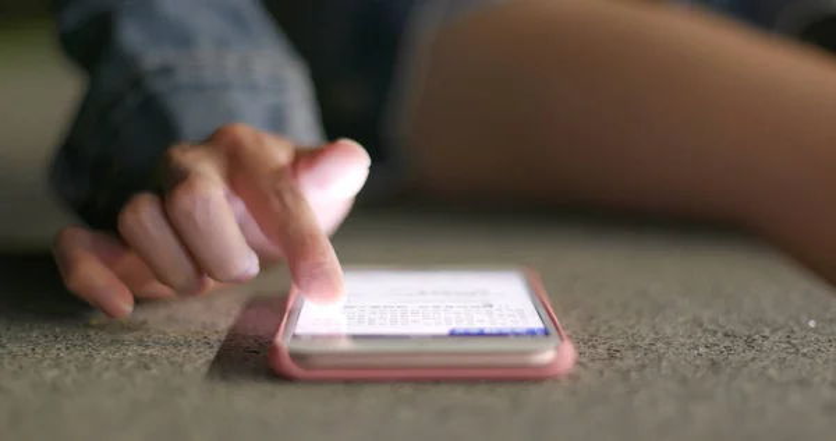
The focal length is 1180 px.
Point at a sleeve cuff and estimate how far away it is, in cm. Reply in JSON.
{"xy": [173, 117], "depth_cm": 40.6}
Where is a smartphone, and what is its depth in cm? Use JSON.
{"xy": [425, 328], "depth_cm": 30.3}
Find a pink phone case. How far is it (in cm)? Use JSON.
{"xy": [505, 373], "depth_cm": 29.2}
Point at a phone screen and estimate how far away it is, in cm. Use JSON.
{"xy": [427, 306], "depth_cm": 32.7}
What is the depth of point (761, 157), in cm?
45.0
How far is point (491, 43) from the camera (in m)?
0.538
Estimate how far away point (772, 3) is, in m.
0.545
